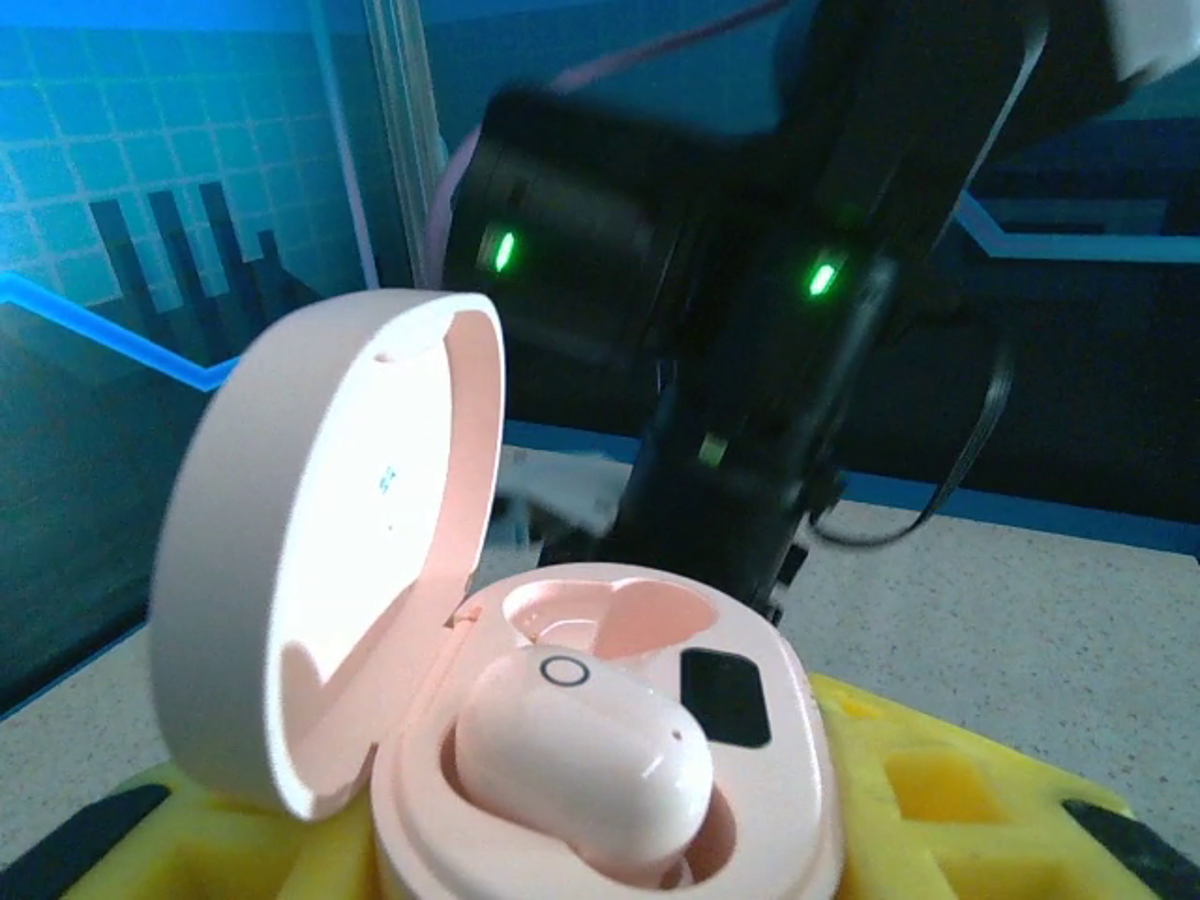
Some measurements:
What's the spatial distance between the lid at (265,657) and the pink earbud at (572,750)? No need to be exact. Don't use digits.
twenty-six millimetres
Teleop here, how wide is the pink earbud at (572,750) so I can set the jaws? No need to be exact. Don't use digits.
sixteen millimetres
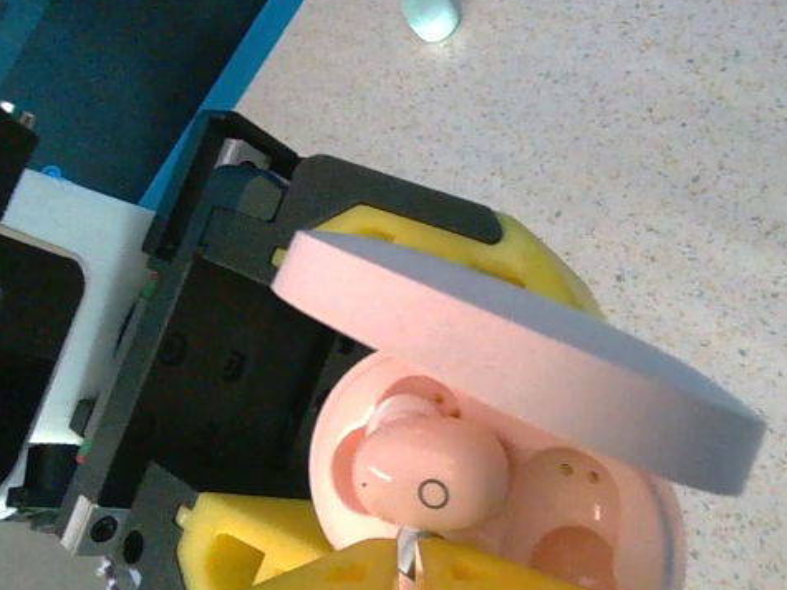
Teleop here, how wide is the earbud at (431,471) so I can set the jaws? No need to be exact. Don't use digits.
twenty-one millimetres
